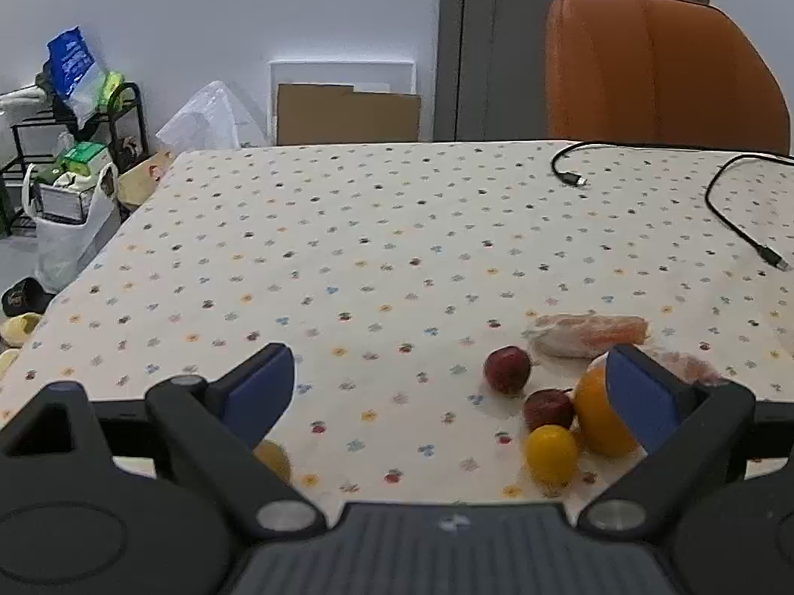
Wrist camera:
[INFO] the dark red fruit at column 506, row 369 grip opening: 0.024 metres
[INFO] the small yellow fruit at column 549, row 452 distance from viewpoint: 0.234 metres
